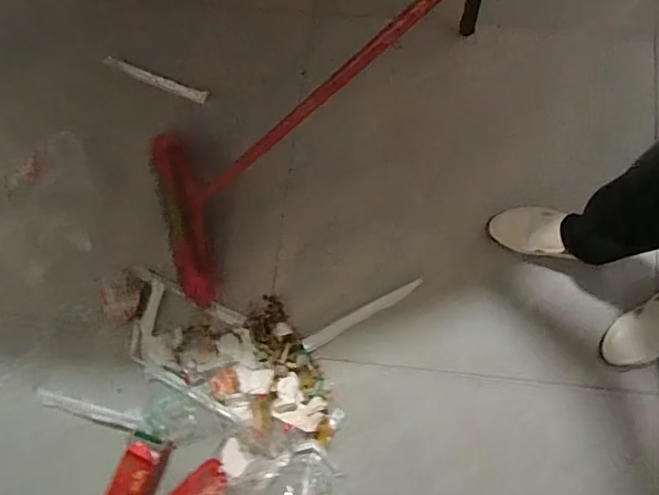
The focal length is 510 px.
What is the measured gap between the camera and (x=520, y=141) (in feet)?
4.111

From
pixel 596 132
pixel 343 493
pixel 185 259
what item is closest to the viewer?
pixel 343 493

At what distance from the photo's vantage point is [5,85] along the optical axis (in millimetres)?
1270

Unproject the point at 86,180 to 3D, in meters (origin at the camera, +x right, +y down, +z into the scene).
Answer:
(-0.550, -0.154, 1.199)

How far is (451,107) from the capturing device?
4.175 feet

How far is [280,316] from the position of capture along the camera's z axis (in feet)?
3.537

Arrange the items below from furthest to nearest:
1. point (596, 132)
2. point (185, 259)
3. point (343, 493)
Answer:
point (596, 132) → point (185, 259) → point (343, 493)

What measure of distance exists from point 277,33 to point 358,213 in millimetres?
464

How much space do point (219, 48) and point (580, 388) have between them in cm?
108.1

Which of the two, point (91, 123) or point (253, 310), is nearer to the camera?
point (253, 310)

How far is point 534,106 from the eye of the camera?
1.249 metres

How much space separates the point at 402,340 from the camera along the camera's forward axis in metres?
1.053

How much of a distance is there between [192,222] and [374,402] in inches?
21.57

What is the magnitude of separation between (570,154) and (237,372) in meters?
0.942

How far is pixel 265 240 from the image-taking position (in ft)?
3.846

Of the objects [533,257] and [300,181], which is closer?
[533,257]

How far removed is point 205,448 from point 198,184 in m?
0.548

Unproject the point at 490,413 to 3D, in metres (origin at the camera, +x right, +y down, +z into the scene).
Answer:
(0.327, 0.335, 1.006)

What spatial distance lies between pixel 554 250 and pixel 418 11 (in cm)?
57.2

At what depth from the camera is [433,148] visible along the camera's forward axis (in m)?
1.273

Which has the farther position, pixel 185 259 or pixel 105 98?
pixel 105 98

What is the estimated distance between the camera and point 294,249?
117.9 cm

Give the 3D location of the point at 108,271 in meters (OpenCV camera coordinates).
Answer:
(-0.484, 0.052, 1.163)
